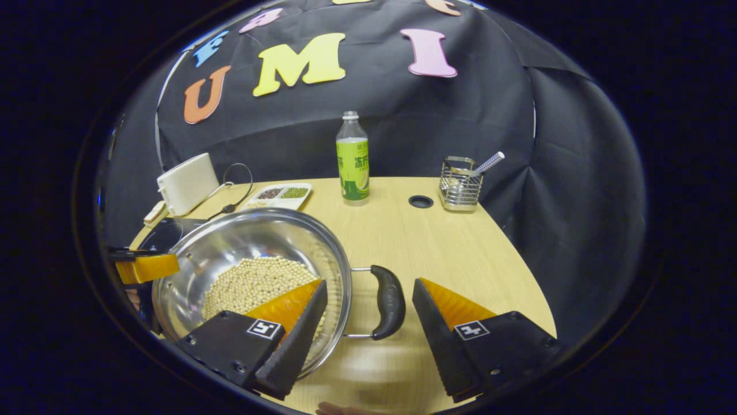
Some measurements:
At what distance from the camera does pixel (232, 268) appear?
Looks like 8.6 in.

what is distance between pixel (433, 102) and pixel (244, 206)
Just about 25.9 in.

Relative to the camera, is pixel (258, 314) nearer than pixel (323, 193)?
yes

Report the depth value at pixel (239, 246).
I'd say 9.4 in.

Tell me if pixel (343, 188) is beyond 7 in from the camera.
yes

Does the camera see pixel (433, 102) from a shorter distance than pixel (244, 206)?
no

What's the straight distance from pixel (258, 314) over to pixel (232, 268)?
About 8.0 in apart.

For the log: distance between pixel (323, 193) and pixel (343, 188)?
Estimated: 3.6 in.

